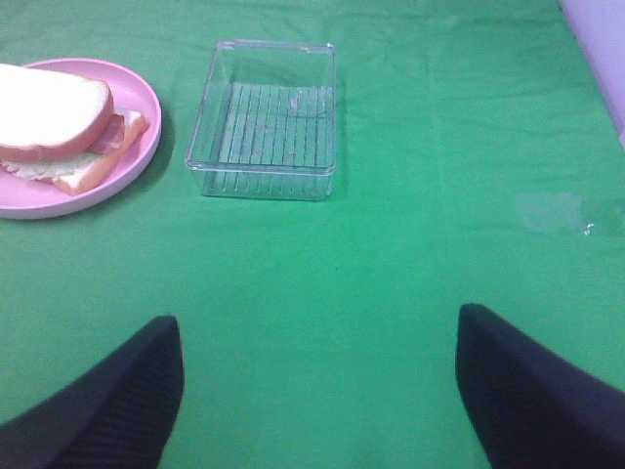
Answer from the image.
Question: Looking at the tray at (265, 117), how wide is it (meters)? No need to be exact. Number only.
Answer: 0.14

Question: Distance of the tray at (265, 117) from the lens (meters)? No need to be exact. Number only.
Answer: 0.53

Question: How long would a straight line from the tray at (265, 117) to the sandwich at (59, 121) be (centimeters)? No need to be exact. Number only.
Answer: 20

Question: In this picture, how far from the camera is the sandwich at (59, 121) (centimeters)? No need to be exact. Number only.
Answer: 44

